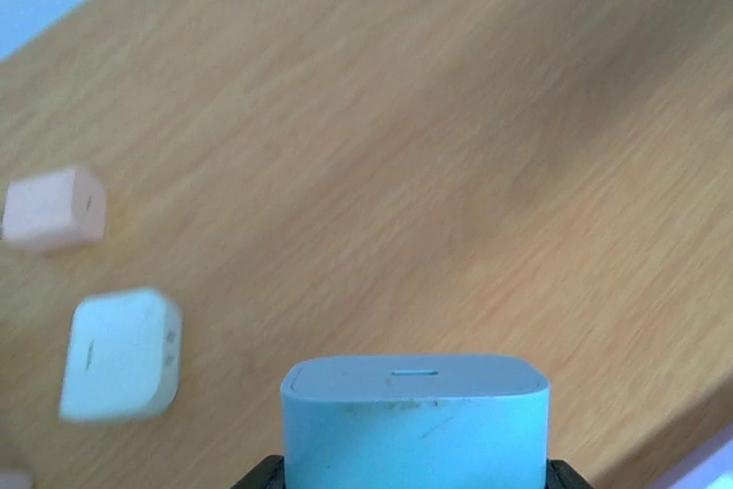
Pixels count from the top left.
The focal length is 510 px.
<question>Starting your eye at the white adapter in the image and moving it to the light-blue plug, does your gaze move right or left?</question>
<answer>right</answer>
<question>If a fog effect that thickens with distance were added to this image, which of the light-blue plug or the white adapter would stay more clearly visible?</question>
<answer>the light-blue plug</answer>
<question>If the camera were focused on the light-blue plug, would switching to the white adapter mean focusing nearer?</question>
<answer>no</answer>
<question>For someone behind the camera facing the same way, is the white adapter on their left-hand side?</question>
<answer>yes</answer>
